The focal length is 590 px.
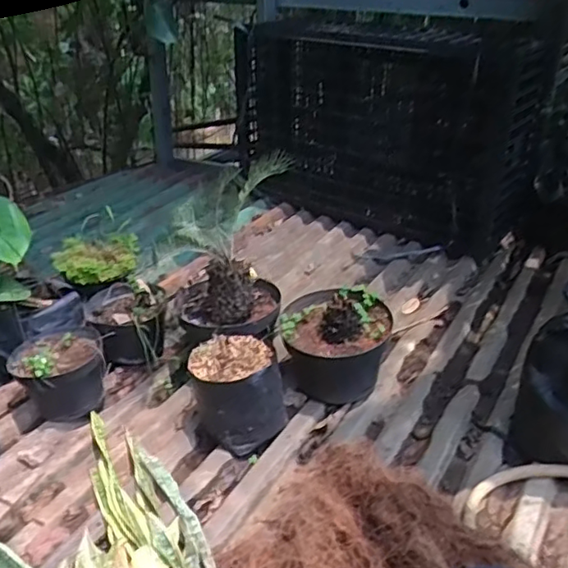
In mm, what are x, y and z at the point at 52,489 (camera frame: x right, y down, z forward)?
(-391, 347, 990)

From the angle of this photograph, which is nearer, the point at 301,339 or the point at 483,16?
the point at 301,339

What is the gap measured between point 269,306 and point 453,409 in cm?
41.8

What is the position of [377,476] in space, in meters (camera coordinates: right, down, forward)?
(0.136, 0.280, 0.853)

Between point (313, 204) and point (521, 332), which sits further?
point (313, 204)

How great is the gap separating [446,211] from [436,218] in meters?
0.042

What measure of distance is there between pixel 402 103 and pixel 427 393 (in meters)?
0.880

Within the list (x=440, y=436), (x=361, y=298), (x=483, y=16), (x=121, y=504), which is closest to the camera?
(x=121, y=504)

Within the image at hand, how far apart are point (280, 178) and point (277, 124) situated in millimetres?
235

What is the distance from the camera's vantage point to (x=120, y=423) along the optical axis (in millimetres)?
1118

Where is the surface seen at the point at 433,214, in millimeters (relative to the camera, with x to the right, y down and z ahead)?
(424, -196, 1659)

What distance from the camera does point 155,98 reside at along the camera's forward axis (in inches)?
94.06

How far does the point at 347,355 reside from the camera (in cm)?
105.7

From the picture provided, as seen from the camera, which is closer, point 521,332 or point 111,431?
point 111,431

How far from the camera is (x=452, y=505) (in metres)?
0.901

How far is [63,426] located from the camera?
1.142m

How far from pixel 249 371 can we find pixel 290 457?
0.172 m

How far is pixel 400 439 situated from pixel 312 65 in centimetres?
125.2

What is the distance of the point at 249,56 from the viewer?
1822 millimetres

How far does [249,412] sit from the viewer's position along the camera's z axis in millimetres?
1004

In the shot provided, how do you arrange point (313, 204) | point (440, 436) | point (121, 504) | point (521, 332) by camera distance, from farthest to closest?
1. point (313, 204)
2. point (521, 332)
3. point (440, 436)
4. point (121, 504)

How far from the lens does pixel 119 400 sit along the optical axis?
118.6 cm

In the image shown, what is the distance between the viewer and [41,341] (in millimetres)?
1151
